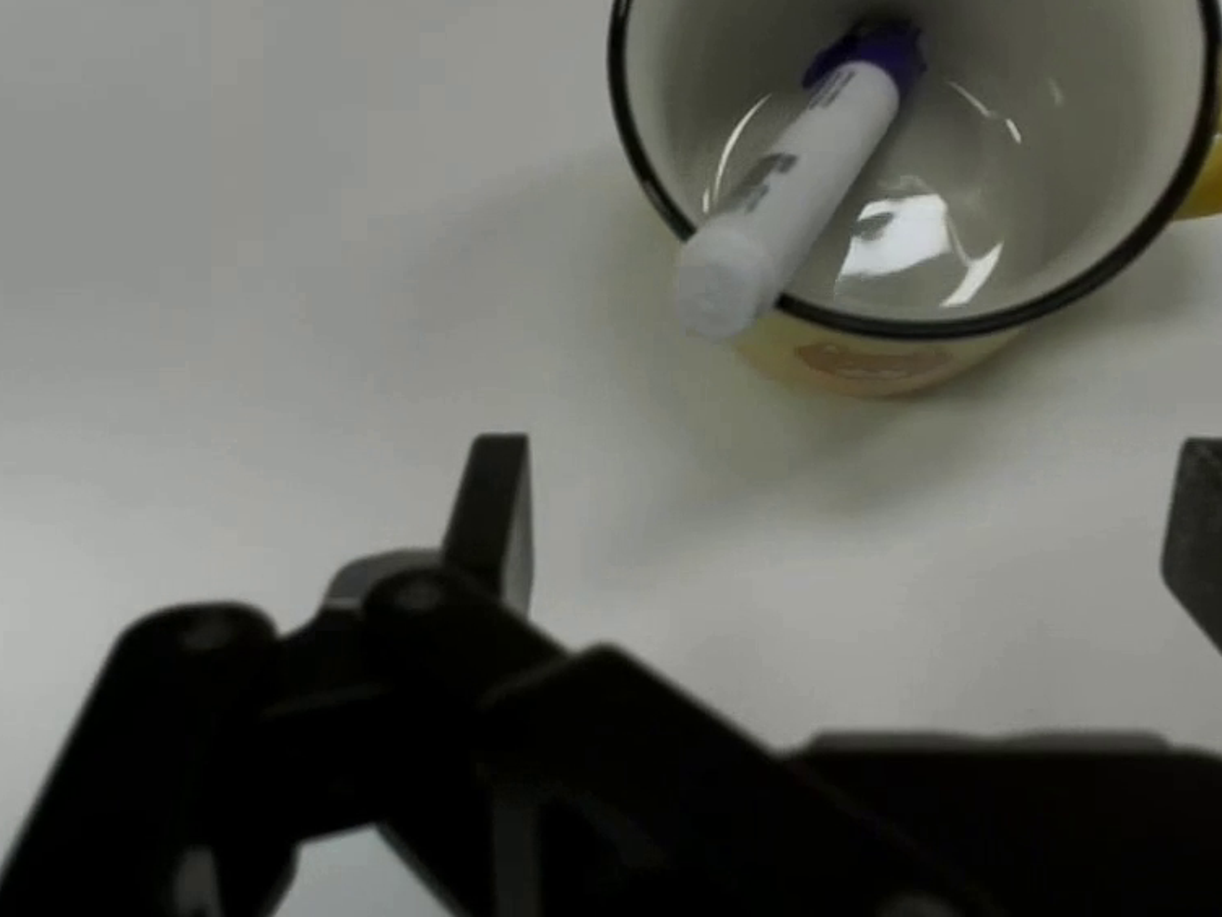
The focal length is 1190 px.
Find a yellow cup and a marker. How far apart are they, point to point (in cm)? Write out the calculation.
Yellow cup: at (1066, 21), depth ≈ 22.2 cm
Marker: at (798, 178), depth ≈ 18.4 cm
Offset across the image ≈ 6.5 cm
Depth offset = 22.2 - 18.4 = 3.8 cm
Straight-line distance = √(offset across the image² + depth offset²) = √(6.5² + 3.8²) = 7.5 cm
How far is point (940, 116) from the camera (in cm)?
26.5
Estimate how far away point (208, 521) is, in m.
0.274
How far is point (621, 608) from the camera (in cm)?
26.1
